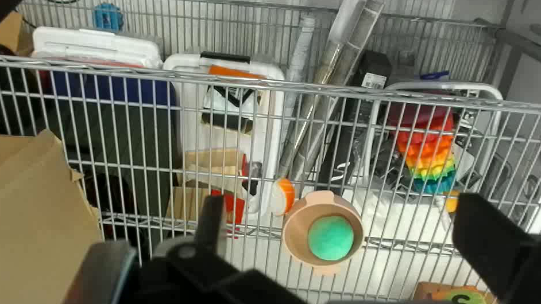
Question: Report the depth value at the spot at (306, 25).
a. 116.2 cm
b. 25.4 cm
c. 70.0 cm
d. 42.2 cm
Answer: a

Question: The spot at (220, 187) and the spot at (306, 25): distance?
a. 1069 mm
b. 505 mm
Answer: b

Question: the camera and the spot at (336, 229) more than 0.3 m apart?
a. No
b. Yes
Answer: b

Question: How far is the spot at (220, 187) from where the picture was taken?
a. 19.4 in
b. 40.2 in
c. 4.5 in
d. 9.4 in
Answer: b

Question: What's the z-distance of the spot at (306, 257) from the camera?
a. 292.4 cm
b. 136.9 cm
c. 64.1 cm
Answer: c

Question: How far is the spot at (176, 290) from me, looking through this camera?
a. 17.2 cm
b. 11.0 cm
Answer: b

